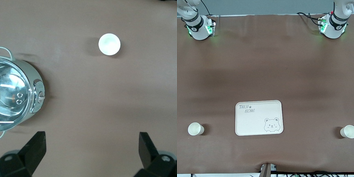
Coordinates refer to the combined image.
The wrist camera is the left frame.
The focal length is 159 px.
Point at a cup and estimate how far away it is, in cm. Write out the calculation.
Location: (110, 44)
Opposite edges: (98, 44), (120, 44)
Size in the image = 120 - 98 = 22 px
Physical size ~ 7.9 cm
Distance = focal length * physical size / size in the image = 159 * 7.9 / 22 = 57.1 cm
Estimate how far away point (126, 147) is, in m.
0.67
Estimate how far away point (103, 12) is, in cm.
63.8
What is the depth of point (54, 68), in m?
0.64
